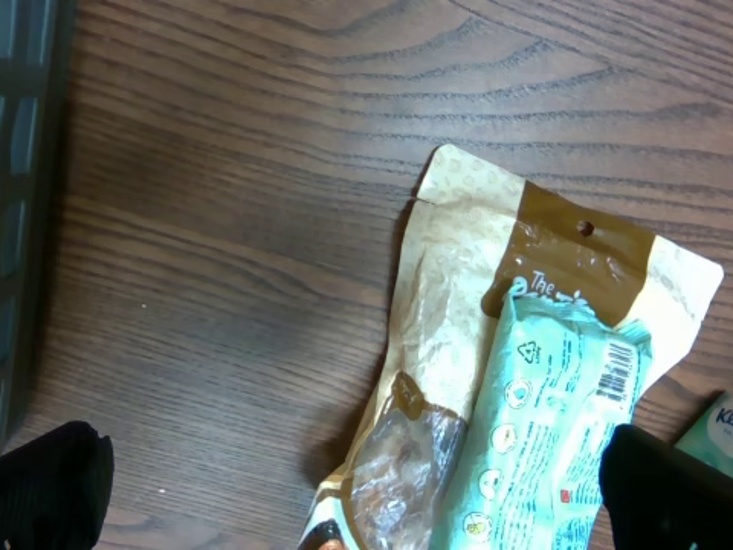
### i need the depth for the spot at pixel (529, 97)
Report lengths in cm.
~22.0 cm

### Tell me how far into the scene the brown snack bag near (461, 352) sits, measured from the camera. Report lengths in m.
~0.215 m

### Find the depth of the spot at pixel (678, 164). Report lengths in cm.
~23.3 cm

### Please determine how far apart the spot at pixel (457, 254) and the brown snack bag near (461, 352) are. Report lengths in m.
~0.042 m

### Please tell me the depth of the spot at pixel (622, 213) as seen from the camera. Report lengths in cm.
~23.7 cm

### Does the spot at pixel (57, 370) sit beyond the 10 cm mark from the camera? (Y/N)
Y

